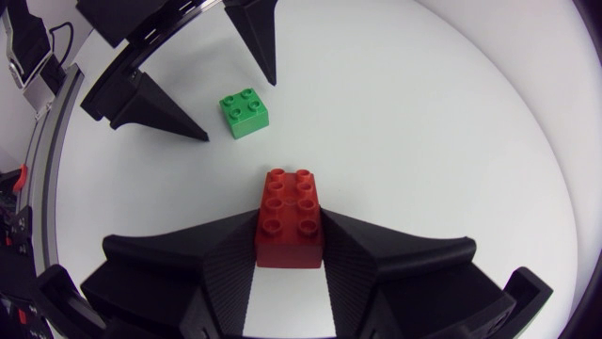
pixel (272, 42) range from camera (centimetres) = 13.6
pixel (344, 189) observed depth (centimetres) = 15.7
pixel (190, 159) observed depth (centimetres) = 16.2
depth at pixel (260, 245) (centimetres) = 9.0
camera depth of pixel (181, 13) (centimetres) = 8.6
dist pixel (260, 245) to pixel (121, 151) (centimetres) = 17.7
pixel (121, 151) depth value (centimetres) = 16.3
